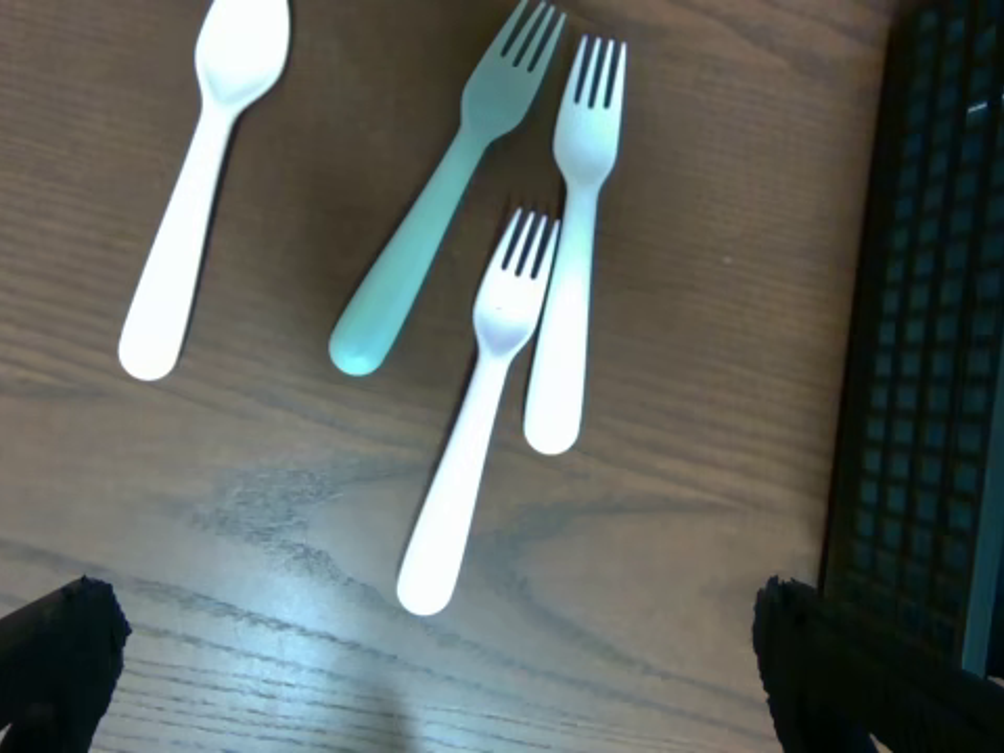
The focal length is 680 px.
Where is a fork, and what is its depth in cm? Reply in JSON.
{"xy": [507, 306], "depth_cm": 26.6}
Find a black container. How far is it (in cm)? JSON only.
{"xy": [959, 563], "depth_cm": 20.7}
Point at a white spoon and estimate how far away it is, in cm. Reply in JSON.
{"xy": [252, 63], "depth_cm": 25.7}
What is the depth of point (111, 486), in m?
0.261
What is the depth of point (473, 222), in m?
0.270
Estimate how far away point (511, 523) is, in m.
0.271
